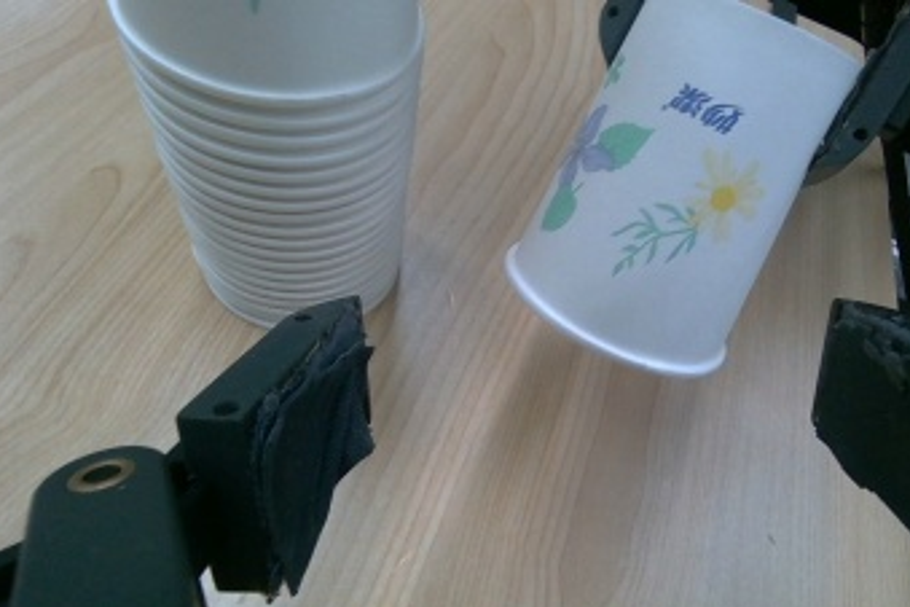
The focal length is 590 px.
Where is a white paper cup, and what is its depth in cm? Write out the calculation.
Position in the image: (634, 261)
Endpoints: (580, 133), (779, 227)
Size in pixels = sqrt((779 - 580)**2 + (227 - 133)**2) = 220 px
True size ~ 5.3 cm
Depth = focal length * true size / size in pixels = 590 * 5.3 / 220 = 14.2 cm
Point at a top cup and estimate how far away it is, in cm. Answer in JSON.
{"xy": [267, 52], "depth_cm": 12.1}
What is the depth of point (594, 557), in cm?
19.2
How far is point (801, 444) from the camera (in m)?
0.237
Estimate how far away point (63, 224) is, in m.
0.207
